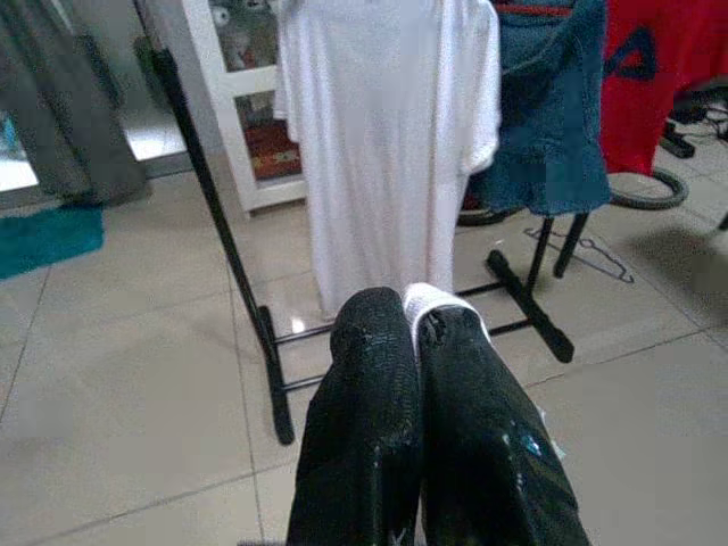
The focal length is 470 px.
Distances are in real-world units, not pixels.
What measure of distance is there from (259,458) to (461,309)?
3.235ft

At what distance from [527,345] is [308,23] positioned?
0.85m

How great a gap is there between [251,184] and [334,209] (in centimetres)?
55.4

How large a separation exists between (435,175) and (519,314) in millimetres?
589

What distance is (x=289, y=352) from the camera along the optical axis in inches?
44.98

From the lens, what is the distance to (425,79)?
26.52 inches

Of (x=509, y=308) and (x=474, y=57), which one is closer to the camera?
(x=474, y=57)

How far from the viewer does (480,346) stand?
0.248 feet

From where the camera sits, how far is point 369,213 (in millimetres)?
917

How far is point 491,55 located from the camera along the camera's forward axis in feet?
2.03

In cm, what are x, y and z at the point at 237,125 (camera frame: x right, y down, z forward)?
(-35.6, -41.0, 126.8)

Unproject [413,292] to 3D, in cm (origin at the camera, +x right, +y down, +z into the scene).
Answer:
(1.0, 0.4, 9.7)

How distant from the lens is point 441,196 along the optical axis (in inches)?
30.27

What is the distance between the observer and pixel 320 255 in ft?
3.33

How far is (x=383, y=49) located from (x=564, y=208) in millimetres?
398

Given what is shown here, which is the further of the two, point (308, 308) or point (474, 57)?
point (308, 308)

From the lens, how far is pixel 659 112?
0.79 meters

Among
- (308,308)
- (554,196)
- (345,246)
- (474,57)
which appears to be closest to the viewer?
(474,57)

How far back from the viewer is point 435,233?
817 millimetres

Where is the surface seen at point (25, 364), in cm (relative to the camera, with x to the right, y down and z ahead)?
(-83.3, 21.6, 112.9)

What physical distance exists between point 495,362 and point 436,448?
1.7cm

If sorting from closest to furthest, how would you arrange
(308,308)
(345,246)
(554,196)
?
1. (554,196)
2. (345,246)
3. (308,308)

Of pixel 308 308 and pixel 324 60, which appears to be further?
pixel 308 308
